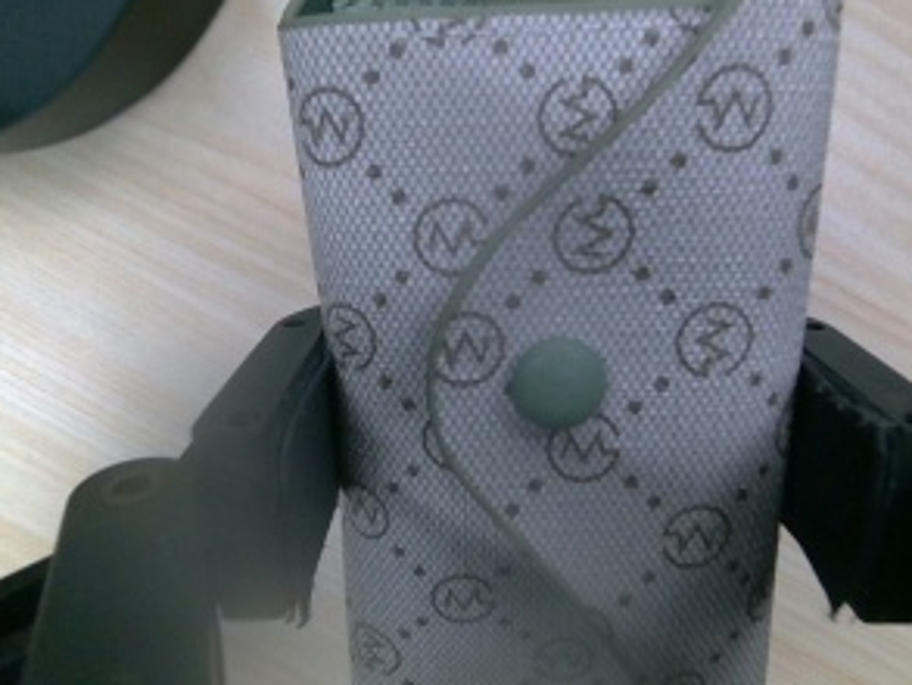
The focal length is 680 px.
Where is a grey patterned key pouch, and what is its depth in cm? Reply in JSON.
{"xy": [561, 126], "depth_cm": 6.9}
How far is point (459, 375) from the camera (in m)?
0.076
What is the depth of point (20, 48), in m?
0.151
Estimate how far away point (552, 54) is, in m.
0.067
